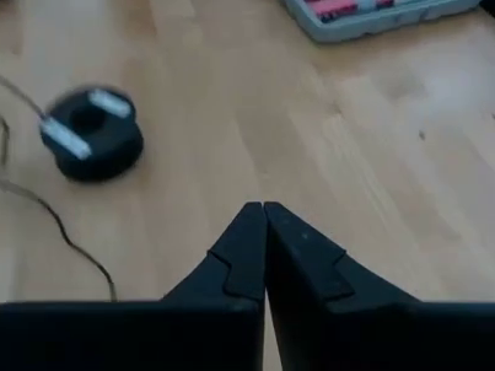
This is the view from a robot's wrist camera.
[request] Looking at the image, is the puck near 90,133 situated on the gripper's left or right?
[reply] left
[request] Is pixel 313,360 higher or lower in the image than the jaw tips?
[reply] lower
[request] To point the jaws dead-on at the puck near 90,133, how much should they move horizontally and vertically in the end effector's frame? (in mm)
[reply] left 104, down 29
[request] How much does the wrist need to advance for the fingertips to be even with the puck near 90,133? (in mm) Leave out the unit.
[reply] 163
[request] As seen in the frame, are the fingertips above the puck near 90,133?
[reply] no
